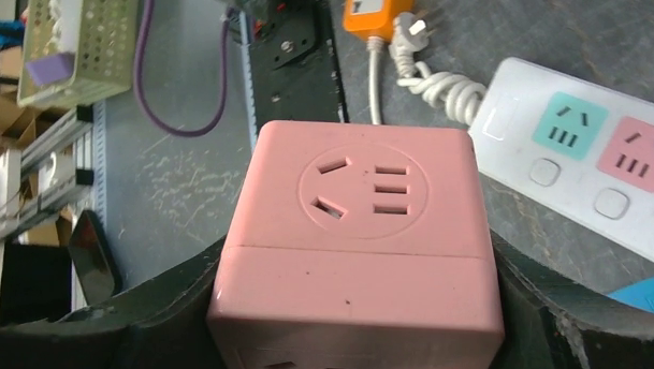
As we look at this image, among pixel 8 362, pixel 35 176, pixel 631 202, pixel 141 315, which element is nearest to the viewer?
pixel 8 362

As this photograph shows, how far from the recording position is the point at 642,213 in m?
0.24

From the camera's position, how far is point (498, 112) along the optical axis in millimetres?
298

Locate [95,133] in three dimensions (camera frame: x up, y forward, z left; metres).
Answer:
(0.083, 0.779, 0.373)

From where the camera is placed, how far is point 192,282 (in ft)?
0.31

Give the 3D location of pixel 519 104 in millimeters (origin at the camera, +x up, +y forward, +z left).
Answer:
(52, 289, -124)

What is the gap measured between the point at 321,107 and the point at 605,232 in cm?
27.5

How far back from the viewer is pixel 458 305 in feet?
0.29

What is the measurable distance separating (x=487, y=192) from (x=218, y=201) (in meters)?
0.32

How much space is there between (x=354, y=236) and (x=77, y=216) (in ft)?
2.51

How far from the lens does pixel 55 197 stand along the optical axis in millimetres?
791

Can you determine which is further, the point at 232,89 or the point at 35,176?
the point at 35,176

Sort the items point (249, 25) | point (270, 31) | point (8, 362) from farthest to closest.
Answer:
point (249, 25)
point (270, 31)
point (8, 362)

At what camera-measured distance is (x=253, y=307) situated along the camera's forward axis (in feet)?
0.30

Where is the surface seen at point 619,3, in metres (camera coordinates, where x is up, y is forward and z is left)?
(0.117, 0.281, -0.189)

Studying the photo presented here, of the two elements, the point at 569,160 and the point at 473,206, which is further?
the point at 569,160

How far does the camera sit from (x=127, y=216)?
0.68m

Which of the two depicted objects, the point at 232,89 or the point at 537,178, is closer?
the point at 537,178

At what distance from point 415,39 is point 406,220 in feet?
0.97

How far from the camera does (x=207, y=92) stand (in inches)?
22.73

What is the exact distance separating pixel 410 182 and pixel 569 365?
5.4 centimetres

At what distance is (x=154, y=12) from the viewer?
0.69 meters

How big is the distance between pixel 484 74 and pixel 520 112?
63 millimetres
